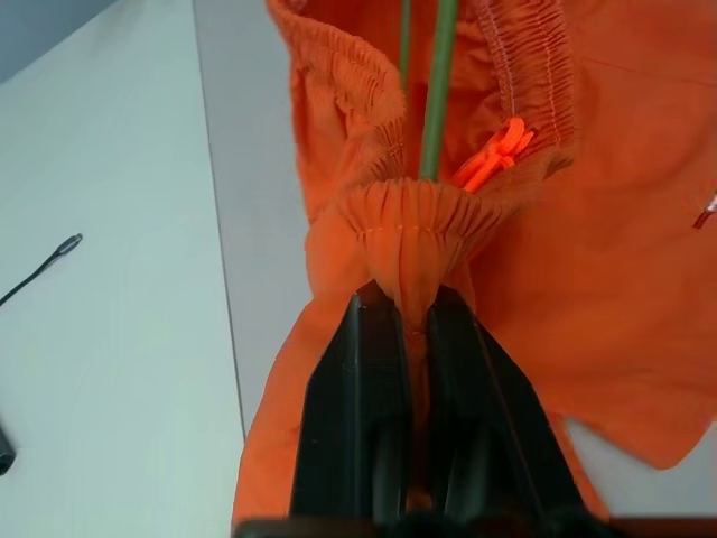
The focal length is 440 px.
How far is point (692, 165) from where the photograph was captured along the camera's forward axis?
0.224 meters

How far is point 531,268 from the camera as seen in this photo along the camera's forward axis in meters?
0.233

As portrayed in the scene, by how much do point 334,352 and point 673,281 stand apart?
0.209 metres

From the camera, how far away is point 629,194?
0.231m

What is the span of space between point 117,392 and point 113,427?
2.8 cm

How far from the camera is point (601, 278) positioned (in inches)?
8.71

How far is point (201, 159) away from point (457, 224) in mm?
381

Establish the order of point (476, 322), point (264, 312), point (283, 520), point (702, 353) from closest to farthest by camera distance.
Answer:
point (283, 520) → point (476, 322) → point (702, 353) → point (264, 312)

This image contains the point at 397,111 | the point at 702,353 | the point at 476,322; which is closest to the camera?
the point at 476,322

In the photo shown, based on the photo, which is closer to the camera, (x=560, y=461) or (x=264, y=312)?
(x=560, y=461)

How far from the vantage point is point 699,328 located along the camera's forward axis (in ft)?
0.655

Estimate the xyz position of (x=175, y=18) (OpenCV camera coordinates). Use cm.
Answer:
(-20.8, -29.2, 50.1)

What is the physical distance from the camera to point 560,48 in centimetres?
13.2

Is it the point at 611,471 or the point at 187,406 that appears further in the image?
the point at 187,406

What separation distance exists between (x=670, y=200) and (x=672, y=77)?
0.072 metres

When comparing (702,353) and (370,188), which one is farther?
(702,353)

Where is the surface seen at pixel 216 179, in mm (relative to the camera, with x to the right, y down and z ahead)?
(-124, -82, 391)

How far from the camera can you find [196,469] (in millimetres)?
309

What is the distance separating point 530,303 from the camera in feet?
0.748

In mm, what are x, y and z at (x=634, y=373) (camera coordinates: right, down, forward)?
(127, 46, 200)

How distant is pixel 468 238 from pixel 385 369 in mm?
30

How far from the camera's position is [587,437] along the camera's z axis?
0.221 m

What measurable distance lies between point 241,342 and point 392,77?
252 millimetres
